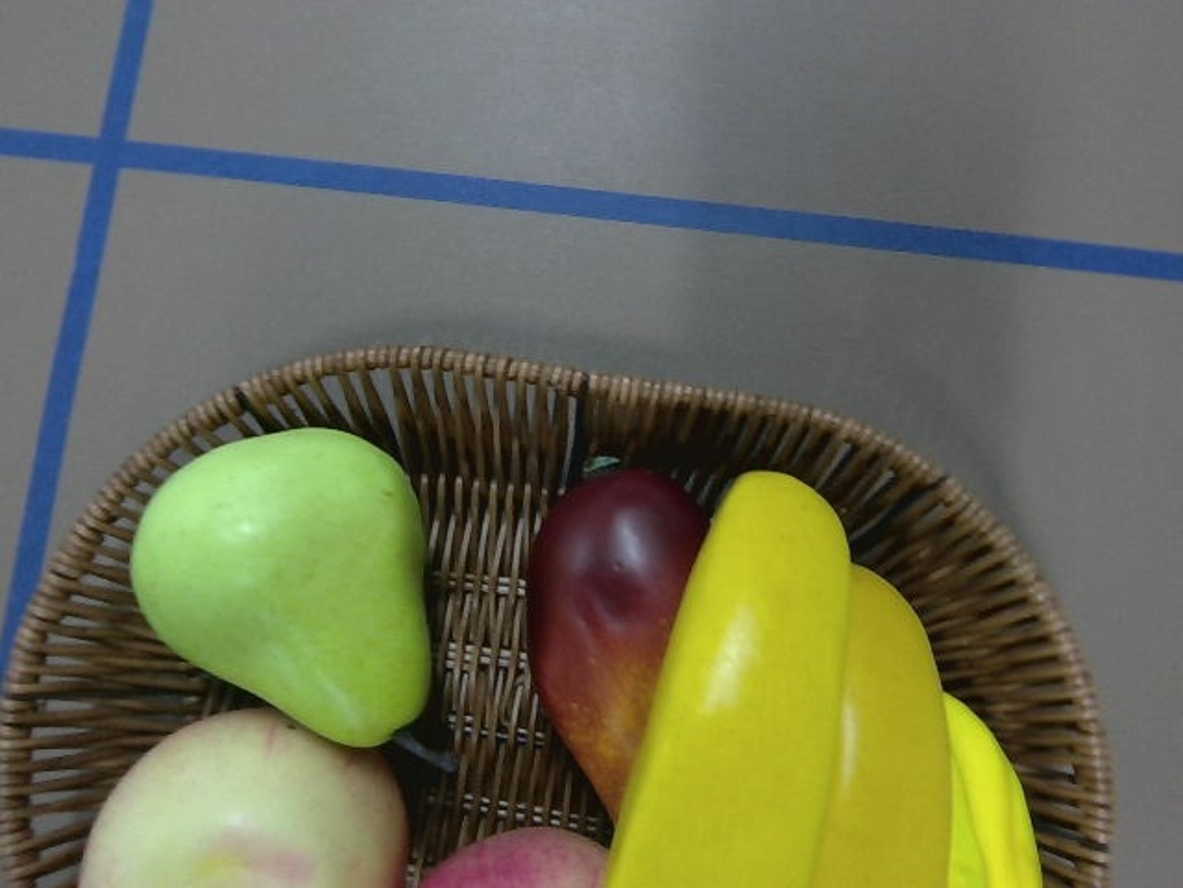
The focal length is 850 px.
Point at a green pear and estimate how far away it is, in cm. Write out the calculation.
Pixel: (281, 550)
Endpoints: (138, 598), (422, 583)
Size in pixels = √((422 − 138)² + (598 − 583)²) = 284 px
Real size ≈ 6.9 cm
Depth = focal length × real size ÷ size in pixels = 850 × 6.9 ÷ 284 = 20.7 cm
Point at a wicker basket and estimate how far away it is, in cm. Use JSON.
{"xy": [490, 433], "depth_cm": 25.6}
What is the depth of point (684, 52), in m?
0.295
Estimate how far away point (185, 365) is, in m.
0.283
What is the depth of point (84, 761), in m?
0.250
